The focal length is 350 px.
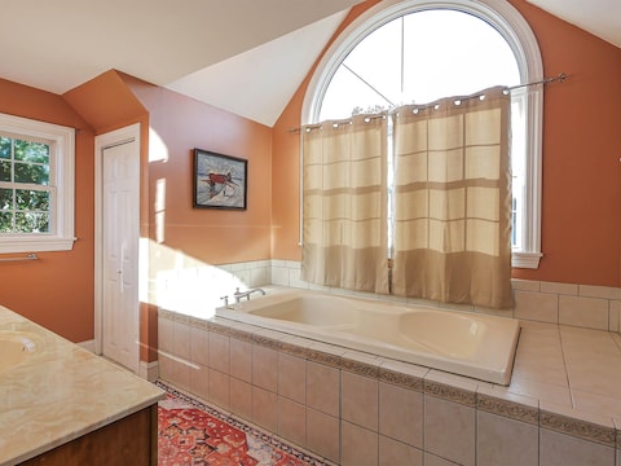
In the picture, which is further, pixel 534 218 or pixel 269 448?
pixel 534 218

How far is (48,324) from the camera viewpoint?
2.69 meters

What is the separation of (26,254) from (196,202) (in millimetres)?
1360

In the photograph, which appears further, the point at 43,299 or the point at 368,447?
the point at 43,299

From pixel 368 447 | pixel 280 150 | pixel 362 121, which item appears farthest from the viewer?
pixel 280 150

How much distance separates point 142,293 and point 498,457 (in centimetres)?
242

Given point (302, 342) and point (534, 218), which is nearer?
point (302, 342)

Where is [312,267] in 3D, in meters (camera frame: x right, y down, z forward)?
(0.00, 0.33, 3.36)

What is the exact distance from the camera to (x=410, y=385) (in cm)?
160

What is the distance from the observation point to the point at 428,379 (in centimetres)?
157

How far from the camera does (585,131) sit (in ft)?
7.83

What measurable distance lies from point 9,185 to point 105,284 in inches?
42.0

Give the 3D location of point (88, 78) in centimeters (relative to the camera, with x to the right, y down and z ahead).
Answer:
(-167, -116, 249)

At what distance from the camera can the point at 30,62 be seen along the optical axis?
2221 mm

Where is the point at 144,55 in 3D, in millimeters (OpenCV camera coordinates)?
(-1084, -1153, 2185)

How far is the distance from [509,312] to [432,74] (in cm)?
190

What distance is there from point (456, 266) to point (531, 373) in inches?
41.5

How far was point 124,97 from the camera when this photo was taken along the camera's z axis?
100 inches

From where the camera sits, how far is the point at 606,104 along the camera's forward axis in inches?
91.5

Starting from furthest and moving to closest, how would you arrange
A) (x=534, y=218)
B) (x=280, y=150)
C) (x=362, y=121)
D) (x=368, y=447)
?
(x=280, y=150)
(x=362, y=121)
(x=534, y=218)
(x=368, y=447)

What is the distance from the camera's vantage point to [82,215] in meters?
2.91

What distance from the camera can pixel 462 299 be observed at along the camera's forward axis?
2654mm

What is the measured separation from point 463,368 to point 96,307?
9.74ft
